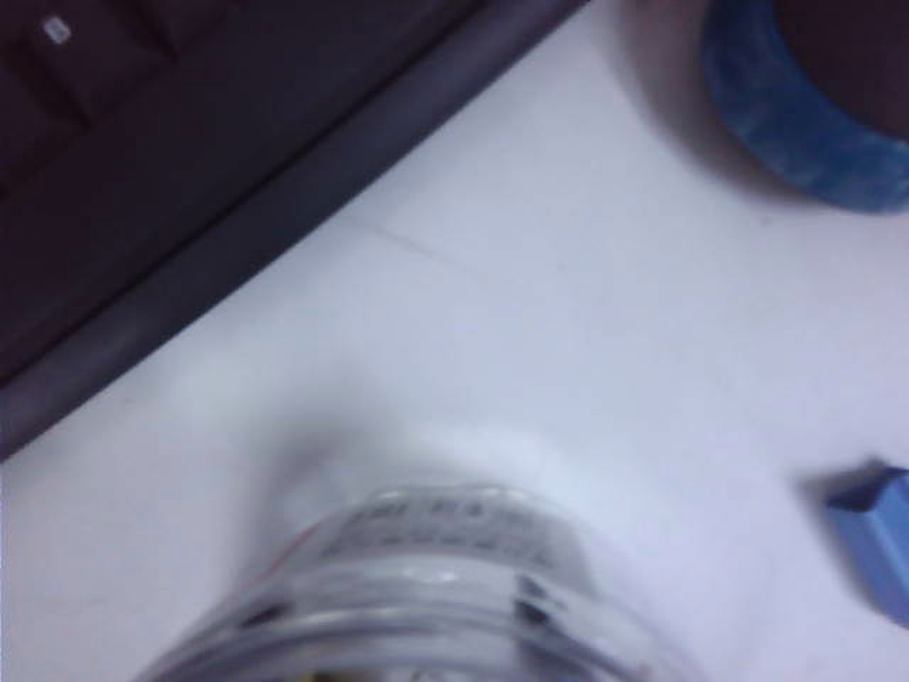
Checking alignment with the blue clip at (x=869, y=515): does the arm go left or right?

Relative to the end effector, the blue clip at (x=869, y=515) falls on the right.

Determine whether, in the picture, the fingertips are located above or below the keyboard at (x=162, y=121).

The fingertips appear below the keyboard at (x=162, y=121) in the picture.

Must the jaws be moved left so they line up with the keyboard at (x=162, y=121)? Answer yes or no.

Yes

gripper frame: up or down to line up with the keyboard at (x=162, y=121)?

To aim directly at the keyboard at (x=162, y=121), the end effector must shift, in its own frame, up.

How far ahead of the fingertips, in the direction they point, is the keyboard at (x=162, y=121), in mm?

Along the tool axis, the keyboard at (x=162, y=121) sits beyond the tool tip by 47 millimetres.

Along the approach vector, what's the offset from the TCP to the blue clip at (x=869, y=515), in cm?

The along-axis distance from the fingertips to the blue clip at (x=869, y=515) works out to 2.1 centimetres.

